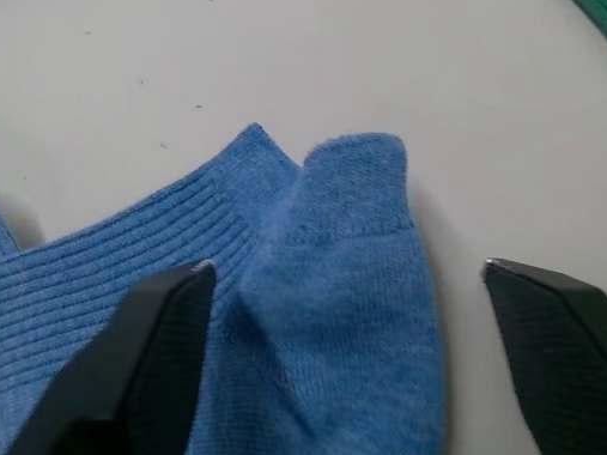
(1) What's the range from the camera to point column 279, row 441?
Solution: 91 millimeters.
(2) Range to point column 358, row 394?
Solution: Roughly 91 millimeters.
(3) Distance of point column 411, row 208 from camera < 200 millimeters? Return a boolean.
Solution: true
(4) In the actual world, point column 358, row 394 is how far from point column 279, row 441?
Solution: It comes to 18 millimeters.
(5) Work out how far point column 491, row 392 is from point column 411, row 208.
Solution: Around 45 millimeters, point to point.
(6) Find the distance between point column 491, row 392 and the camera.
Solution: Somewhere near 89 millimeters.
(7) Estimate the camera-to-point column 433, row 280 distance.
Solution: Roughly 103 millimeters.
